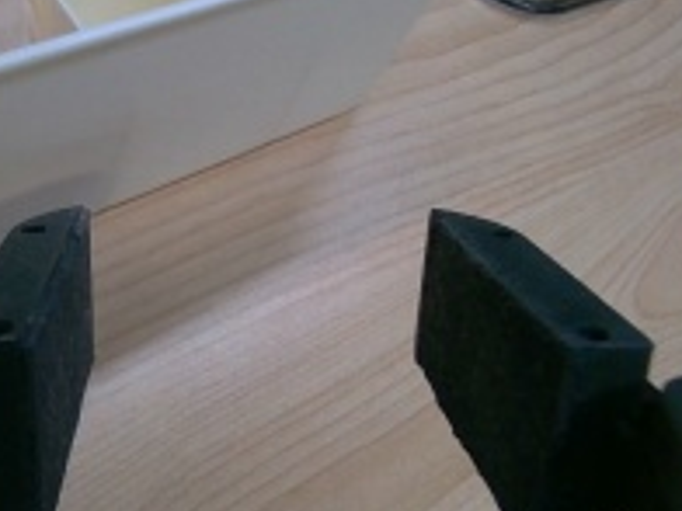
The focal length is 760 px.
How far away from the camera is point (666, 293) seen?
0.864 feet

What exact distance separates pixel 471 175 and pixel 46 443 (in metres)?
0.202

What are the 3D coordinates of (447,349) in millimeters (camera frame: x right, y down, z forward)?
(13, 12, 101)

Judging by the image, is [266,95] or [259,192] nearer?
[266,95]

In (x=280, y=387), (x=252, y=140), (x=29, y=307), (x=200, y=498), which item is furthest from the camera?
(x=252, y=140)

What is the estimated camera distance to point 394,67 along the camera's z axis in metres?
0.274

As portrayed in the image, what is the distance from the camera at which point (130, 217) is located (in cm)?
20.2

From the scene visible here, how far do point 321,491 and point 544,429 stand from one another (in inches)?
4.51

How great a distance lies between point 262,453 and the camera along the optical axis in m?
0.184

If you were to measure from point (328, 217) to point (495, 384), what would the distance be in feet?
0.466

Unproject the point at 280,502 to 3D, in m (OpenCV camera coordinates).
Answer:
(-0.015, 0.058, 0.180)

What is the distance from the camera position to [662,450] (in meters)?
0.074

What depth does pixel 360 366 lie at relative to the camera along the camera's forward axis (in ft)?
0.678

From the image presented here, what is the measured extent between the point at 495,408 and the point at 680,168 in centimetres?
23.9

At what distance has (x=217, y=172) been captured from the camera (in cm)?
22.1

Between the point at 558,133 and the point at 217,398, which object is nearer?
the point at 217,398

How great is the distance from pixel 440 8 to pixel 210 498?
0.210 meters

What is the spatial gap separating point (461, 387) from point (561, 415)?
0.021m

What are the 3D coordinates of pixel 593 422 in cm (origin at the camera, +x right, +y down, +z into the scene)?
(2.3, 1.6, 7.9)

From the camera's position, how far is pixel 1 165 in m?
0.144

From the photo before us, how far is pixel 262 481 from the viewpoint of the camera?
7.11 inches

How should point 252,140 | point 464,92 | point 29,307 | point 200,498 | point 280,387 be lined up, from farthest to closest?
1. point 464,92
2. point 252,140
3. point 280,387
4. point 200,498
5. point 29,307

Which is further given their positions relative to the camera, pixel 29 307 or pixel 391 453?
pixel 391 453
